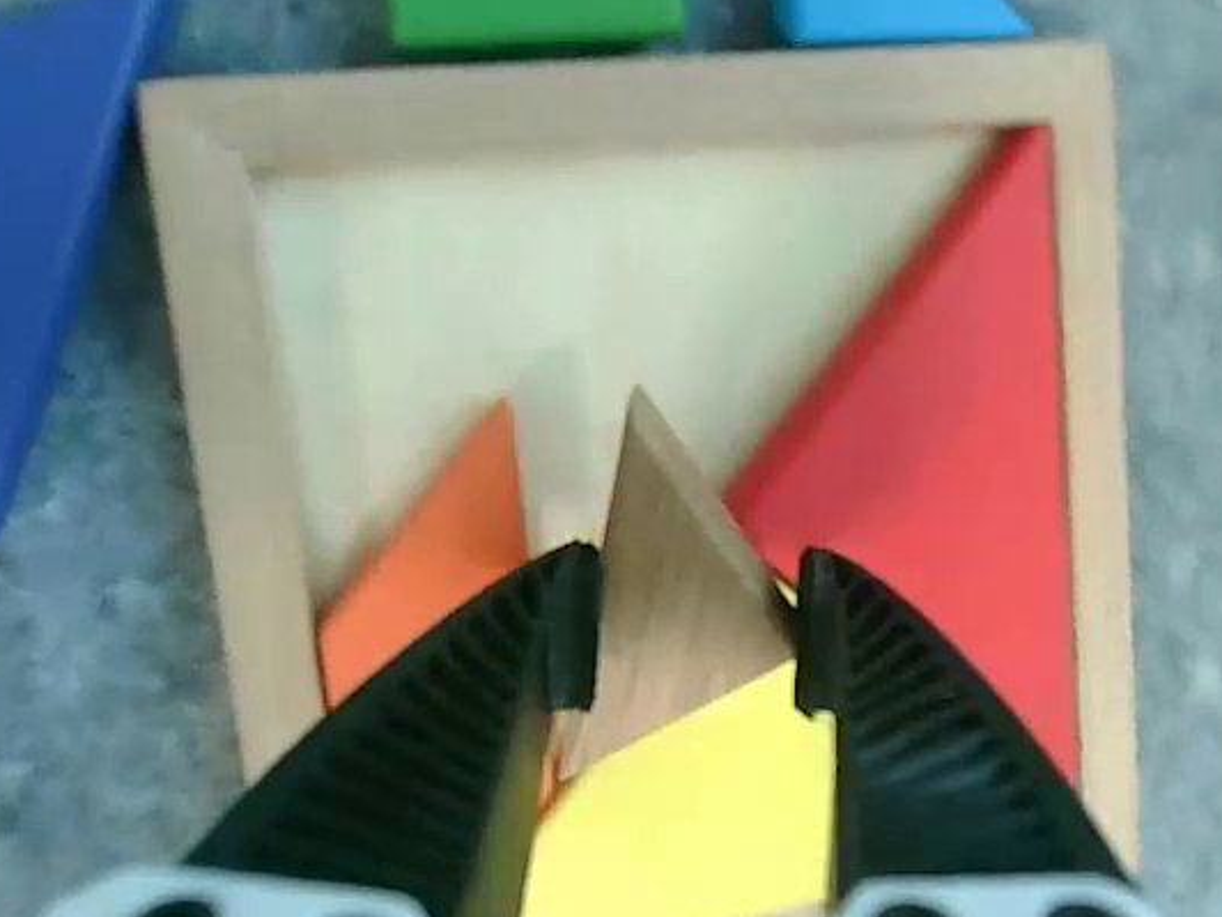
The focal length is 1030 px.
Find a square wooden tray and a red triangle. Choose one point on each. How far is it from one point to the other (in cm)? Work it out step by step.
Square wooden tray: at (623, 83), depth ≈ 12.5 cm
Red triangle: at (942, 479), depth ≈ 14.1 cm
Offset in the image plane ≈ 6.5 cm
Depth offset = 14.1 - 12.5 = 1.6 cm
Total distance = √(offset in the image plane² + depth offset²) = √(6.5² + 1.6²) = 6.7 cm
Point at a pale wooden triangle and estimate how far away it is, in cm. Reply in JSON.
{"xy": [662, 578], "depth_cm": 11.1}
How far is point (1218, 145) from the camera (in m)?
0.159
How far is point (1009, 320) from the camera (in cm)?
14.2
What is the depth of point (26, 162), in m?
0.107
